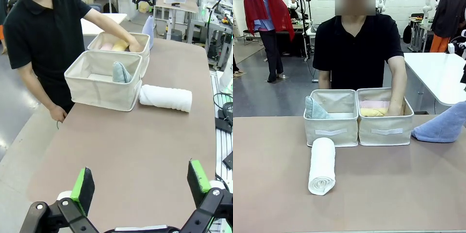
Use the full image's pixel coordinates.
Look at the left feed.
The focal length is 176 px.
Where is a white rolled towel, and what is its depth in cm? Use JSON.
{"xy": [166, 97], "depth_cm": 65.9}
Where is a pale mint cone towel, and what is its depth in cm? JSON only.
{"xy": [120, 73], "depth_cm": 59.9}
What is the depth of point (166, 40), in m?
1.109
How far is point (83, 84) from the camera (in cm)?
66.0
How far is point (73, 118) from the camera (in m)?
0.690
